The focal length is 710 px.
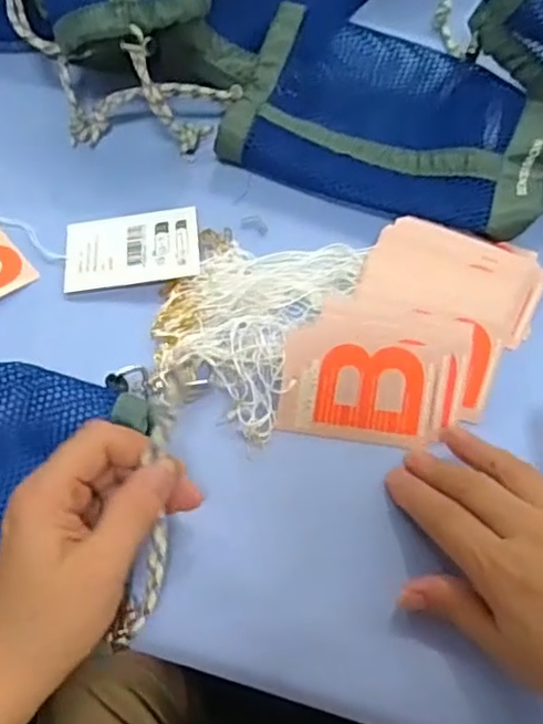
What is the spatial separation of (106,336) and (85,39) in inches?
6.67

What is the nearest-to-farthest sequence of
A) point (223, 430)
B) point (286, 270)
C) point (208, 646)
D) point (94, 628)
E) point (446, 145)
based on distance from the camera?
point (94, 628) → point (208, 646) → point (223, 430) → point (286, 270) → point (446, 145)

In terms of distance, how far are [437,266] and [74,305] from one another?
20.9cm

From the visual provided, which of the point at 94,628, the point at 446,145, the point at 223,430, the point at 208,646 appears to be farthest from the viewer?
the point at 446,145

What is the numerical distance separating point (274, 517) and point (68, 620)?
119 millimetres

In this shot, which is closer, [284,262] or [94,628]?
[94,628]

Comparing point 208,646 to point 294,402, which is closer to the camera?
point 208,646

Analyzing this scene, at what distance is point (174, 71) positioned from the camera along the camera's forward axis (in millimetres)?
476

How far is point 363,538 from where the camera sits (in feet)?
1.14

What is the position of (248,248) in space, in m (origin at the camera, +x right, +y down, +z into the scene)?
(-0.015, -0.069, 0.437)

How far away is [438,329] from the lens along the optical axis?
38.4 centimetres

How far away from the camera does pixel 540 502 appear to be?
317 millimetres

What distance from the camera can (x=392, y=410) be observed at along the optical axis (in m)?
0.38

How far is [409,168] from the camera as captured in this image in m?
0.45

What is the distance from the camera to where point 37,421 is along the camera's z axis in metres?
0.35

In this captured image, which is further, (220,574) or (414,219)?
(414,219)

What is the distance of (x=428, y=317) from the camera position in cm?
38.7

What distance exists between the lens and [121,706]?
19.70 inches

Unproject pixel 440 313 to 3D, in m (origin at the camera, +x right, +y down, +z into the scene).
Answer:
(0.090, -0.025, 0.388)

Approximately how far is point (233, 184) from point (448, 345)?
0.583 feet

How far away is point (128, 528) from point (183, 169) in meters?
0.27

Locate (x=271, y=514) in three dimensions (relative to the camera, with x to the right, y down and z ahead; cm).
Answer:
(0.0, 7.8, 35.5)

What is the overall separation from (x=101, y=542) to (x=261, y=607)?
0.315 ft
